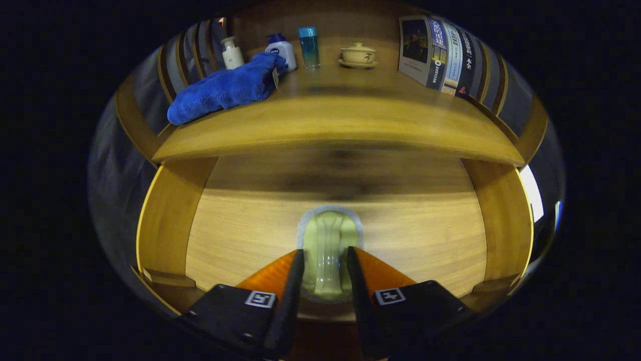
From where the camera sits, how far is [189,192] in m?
0.214

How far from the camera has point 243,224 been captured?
0.687 feet

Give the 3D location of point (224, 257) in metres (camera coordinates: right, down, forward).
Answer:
(-0.142, 0.115, 0.182)

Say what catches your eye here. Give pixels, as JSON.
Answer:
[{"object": "blue cap", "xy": [275, 38]}, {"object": "cabinet", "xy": [168, 220]}, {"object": "cream pump bottle", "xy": [232, 52]}]

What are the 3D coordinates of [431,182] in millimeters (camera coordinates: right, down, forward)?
(175, -8, 223)

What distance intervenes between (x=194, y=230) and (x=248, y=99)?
253mm

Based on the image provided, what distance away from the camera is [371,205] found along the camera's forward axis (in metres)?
0.212

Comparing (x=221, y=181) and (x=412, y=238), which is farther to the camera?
(x=221, y=181)

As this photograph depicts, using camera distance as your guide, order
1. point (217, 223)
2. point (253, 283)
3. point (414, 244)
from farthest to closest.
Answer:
point (217, 223) → point (414, 244) → point (253, 283)

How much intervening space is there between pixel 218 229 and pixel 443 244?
0.330 metres

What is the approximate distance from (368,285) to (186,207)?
0.293 meters

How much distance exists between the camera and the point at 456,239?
168 mm

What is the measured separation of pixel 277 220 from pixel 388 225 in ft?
0.483

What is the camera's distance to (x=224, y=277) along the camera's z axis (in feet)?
0.539

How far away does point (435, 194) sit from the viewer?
8.34 inches

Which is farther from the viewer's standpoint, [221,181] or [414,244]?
[221,181]

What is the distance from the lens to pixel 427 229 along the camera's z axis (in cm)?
18.5

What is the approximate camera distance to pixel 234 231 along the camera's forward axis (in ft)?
0.667
